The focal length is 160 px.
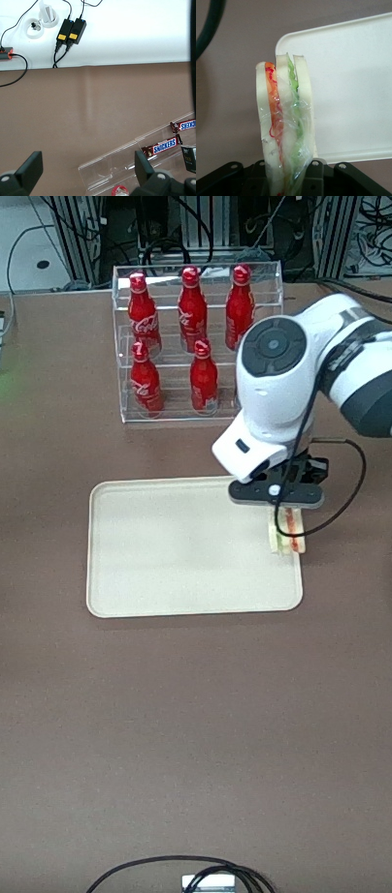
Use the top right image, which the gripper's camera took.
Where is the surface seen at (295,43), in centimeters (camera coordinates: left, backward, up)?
(-0.2, -30.0, 10.2)

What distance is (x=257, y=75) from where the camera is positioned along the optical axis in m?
0.161

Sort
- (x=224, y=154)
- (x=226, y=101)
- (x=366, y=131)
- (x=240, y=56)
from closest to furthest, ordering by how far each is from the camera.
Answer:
(x=366, y=131) < (x=240, y=56) < (x=226, y=101) < (x=224, y=154)

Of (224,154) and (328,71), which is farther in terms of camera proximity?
(224,154)

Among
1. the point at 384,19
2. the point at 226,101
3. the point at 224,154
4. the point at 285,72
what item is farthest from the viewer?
the point at 224,154

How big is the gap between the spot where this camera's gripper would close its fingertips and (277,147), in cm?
4.2

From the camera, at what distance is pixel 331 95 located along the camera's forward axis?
30.6cm

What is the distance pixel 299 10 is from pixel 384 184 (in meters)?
0.392

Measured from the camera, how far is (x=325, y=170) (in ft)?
0.363

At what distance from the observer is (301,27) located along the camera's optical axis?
0.296m

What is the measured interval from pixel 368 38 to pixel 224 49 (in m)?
0.280

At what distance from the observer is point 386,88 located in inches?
11.25

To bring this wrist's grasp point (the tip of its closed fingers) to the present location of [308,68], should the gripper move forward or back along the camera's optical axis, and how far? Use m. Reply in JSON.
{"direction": "forward", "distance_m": 0.141}

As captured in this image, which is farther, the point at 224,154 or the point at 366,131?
the point at 224,154

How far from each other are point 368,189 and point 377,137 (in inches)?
10.04

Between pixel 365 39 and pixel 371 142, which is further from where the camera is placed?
pixel 371 142

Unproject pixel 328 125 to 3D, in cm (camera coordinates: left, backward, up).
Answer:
(-7.0, -31.8, -5.5)

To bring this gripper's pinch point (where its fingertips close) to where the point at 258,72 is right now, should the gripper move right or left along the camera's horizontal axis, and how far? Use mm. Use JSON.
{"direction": "left", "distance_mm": 35}

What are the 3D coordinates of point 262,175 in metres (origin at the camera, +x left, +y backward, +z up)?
(0.021, -0.104, -0.050)

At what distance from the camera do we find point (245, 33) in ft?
1.040

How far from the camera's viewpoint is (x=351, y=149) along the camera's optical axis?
0.319m

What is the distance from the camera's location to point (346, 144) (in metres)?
0.319

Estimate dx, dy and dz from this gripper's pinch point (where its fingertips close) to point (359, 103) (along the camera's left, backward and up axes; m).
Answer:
(-0.128, -0.136, 0.045)

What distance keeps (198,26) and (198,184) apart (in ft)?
1.088

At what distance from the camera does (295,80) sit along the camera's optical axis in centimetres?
16.7

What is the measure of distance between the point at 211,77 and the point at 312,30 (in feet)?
0.757
